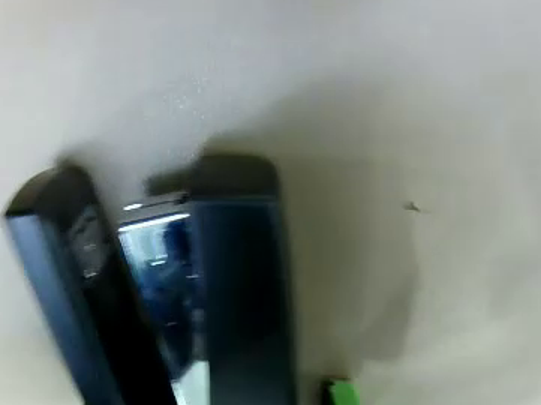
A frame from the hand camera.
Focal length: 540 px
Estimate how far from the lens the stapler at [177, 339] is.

Looks like 4.4 in.

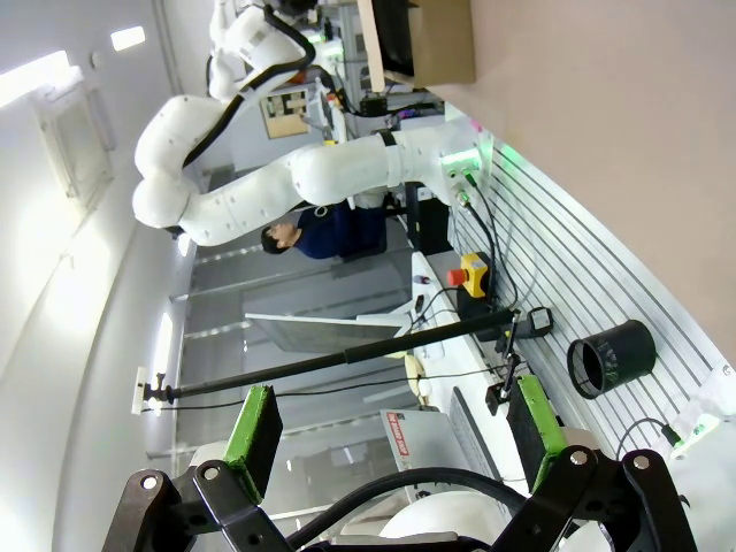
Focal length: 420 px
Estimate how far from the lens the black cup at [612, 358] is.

Looks like 17.6 in.

